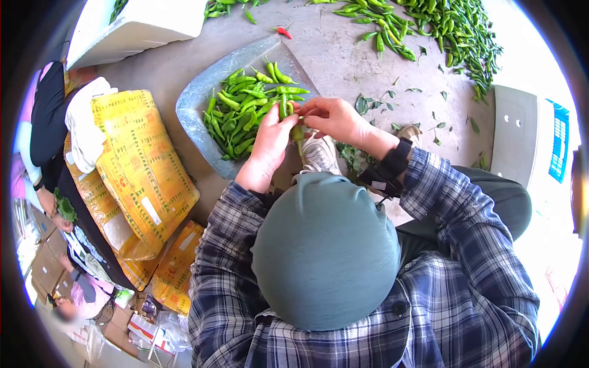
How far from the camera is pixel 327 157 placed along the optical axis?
46.5 cm

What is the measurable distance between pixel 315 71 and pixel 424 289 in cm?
50.6

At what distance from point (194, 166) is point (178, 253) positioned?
301 mm

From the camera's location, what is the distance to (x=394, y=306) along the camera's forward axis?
123mm

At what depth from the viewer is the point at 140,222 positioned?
33.0 cm

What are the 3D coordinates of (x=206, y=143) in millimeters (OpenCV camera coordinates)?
(-239, -127, 440)

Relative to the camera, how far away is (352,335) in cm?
11.2

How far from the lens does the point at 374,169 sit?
0.28m

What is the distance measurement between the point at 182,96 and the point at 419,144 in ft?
2.15

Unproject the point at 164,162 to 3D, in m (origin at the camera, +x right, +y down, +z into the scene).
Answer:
(-0.401, -0.089, 0.458)

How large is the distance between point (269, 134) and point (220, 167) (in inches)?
8.82

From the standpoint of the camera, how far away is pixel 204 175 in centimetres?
59.1

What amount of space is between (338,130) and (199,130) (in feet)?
1.19

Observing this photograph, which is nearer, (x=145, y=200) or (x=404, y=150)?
(x=404, y=150)

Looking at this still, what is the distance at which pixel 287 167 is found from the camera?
51.9 cm

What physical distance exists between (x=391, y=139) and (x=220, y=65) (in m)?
0.41

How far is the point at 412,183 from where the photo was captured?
241mm

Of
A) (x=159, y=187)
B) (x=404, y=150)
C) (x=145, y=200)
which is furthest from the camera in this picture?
(x=159, y=187)

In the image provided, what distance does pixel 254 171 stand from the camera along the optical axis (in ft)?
0.96

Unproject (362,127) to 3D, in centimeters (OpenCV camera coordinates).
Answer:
(9.6, -9.6, 25.7)

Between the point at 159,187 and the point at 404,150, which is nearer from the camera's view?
the point at 404,150

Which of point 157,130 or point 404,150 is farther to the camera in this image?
point 157,130

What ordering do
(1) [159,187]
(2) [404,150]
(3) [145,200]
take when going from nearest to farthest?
(2) [404,150] < (3) [145,200] < (1) [159,187]
